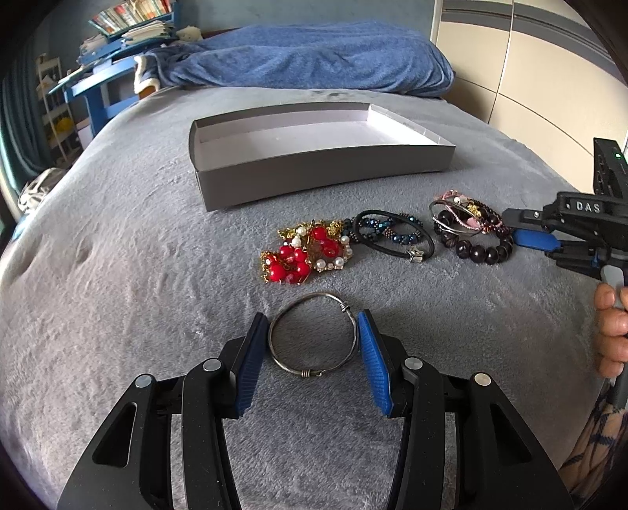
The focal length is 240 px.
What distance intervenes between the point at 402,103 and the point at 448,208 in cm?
62.3

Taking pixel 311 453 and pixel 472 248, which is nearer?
pixel 311 453

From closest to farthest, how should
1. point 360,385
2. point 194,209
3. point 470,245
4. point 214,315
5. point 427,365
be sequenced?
1. point 427,365
2. point 360,385
3. point 214,315
4. point 470,245
5. point 194,209

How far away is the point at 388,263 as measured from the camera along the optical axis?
153mm

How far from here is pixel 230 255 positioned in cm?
15.1

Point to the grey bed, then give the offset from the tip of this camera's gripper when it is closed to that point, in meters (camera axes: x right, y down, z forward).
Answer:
[117, 274], offset (-0.141, -0.024, 0.000)

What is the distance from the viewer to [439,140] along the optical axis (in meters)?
0.264

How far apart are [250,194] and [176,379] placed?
0.144 m

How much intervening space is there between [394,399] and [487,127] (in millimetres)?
973

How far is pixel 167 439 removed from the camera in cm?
4.9

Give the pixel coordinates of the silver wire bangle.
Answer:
(313, 335)

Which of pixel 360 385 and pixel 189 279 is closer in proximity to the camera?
pixel 360 385

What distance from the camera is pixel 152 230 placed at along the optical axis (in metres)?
0.164

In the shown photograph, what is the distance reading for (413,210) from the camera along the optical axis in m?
0.197

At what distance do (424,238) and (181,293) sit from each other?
0.566 ft

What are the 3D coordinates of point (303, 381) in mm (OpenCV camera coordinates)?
(-5, 56, 100)

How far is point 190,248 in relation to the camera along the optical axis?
0.502 ft

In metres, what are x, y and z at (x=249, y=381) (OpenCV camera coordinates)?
(-0.023, 0.043, 0.076)

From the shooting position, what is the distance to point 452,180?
25.2 centimetres
